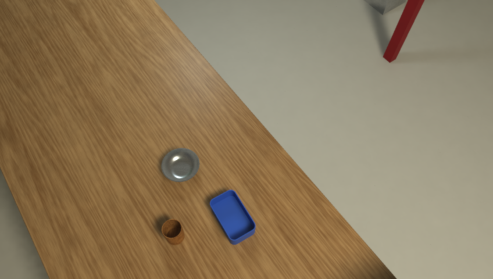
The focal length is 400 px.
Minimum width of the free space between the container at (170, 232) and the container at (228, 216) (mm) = 90mm
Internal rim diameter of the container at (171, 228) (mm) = 47mm
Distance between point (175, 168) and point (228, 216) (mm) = 213mm
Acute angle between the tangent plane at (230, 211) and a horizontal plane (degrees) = 0°
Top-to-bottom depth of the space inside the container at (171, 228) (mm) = 59mm
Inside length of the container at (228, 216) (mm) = 125mm
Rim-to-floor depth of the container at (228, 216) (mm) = 37mm
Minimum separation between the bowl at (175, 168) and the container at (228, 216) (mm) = 90mm
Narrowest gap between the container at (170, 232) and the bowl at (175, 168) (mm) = 119mm
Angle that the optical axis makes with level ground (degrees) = 59°
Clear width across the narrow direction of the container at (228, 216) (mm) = 73mm
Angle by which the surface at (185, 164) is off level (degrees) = 1°
